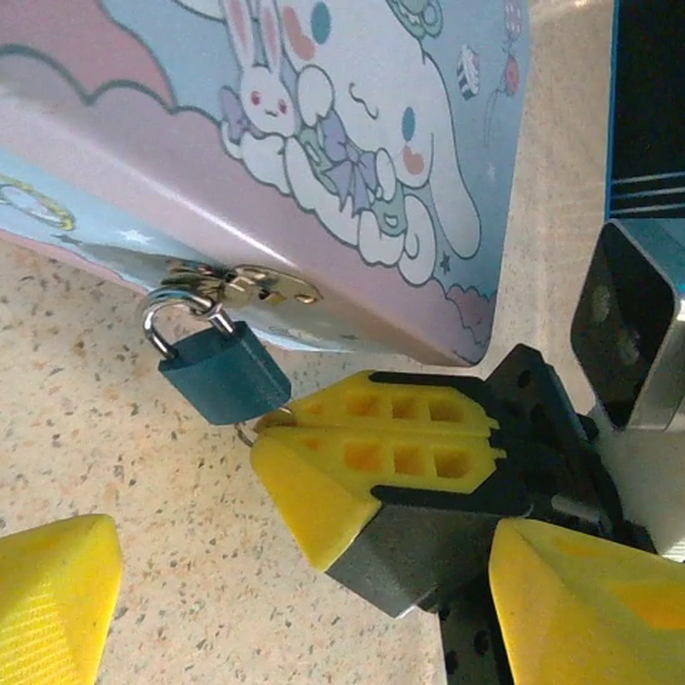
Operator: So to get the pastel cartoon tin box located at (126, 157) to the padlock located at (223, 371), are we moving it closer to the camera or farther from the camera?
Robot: farther
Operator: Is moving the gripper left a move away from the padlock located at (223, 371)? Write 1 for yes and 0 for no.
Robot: 0
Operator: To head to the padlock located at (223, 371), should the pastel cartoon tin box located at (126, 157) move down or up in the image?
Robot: down
